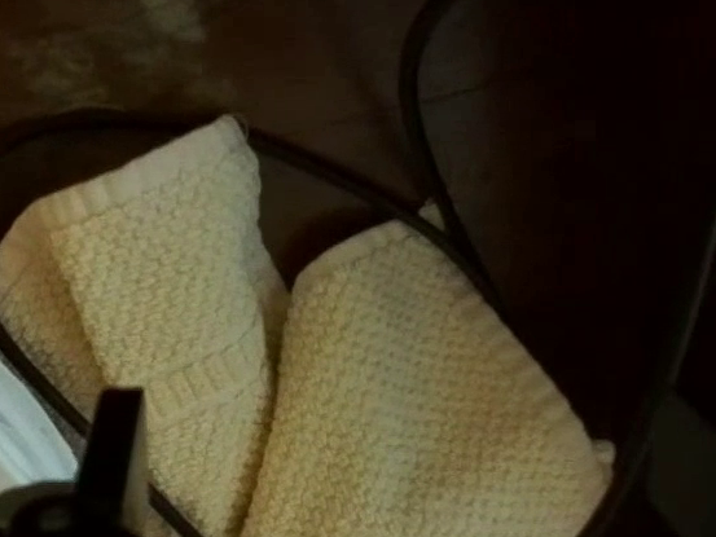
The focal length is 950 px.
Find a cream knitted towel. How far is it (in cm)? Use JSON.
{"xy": [374, 460], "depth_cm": 27.8}
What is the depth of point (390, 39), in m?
0.272
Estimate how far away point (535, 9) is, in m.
0.275
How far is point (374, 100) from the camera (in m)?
0.280
